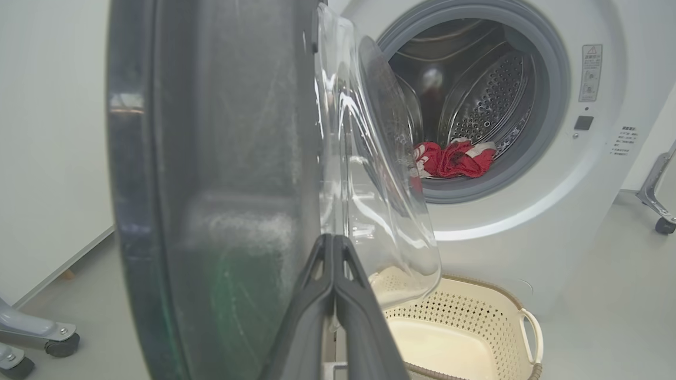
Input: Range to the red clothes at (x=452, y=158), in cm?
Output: ~56.2 centimeters
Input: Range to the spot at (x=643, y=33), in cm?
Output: ~34.1 centimeters
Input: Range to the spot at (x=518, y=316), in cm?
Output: ~51.1 centimeters
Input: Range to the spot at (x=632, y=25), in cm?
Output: ~34.0 centimeters
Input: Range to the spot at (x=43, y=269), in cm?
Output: ~61.9 centimeters
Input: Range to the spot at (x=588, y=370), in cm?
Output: ~53.5 centimeters
